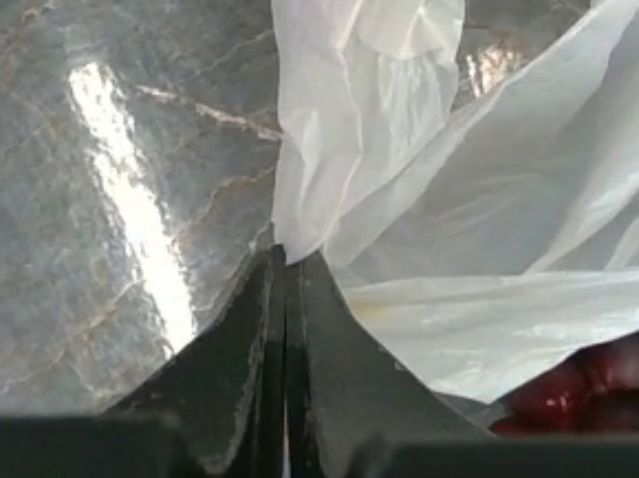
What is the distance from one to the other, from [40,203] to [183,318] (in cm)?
5.8

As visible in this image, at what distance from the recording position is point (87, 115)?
0.256 metres

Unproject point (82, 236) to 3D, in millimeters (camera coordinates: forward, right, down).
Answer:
(268, -74, -1)

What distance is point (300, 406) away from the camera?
8.6 cm

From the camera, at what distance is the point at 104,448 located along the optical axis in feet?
0.111

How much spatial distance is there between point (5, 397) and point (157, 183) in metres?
0.087

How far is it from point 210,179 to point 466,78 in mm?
85

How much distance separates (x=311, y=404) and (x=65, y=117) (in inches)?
7.57

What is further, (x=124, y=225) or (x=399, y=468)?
(x=124, y=225)

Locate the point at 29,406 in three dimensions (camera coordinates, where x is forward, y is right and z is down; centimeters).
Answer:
(28.4, -9.5, 5.4)

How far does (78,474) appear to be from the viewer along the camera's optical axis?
0.109 ft

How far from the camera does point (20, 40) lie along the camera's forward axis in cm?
24.7

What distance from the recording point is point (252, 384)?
3.57 inches

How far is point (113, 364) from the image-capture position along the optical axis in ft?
0.926

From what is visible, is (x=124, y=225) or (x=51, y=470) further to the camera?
(x=124, y=225)

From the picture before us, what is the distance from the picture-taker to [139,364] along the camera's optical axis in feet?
0.929

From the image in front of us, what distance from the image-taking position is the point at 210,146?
26.3 centimetres

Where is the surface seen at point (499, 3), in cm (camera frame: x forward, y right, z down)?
(25.8, 5.4, -7.2)

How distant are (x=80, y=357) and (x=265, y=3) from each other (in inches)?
5.02

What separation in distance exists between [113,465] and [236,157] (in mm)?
234
